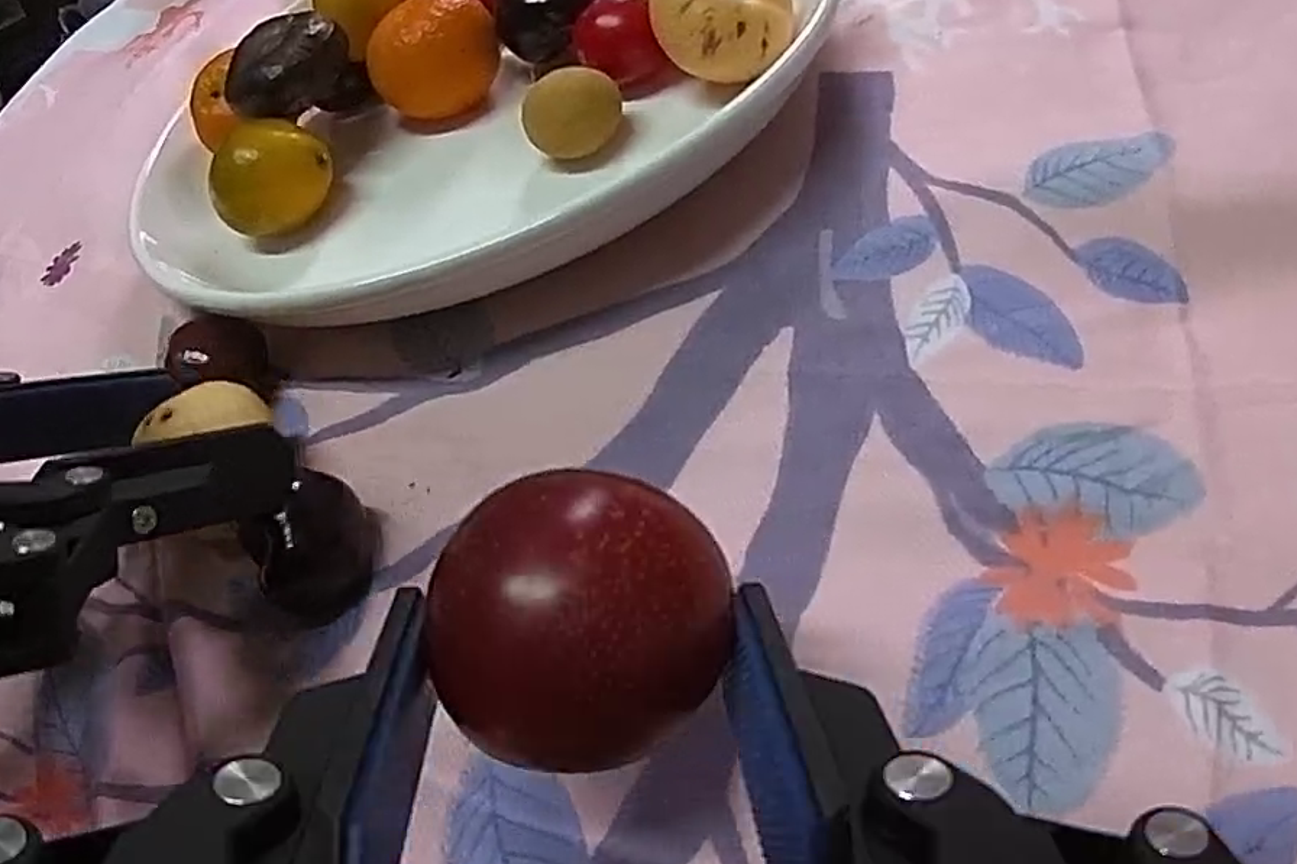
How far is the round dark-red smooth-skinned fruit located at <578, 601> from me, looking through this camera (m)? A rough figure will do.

Around 0.10 metres.

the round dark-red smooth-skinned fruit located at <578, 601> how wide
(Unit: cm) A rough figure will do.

Somewhere near 4 centimetres.

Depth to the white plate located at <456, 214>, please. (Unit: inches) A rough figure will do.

Around 10 inches.

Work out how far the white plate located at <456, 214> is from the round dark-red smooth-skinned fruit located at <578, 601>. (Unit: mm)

It comes to 177 millimetres.

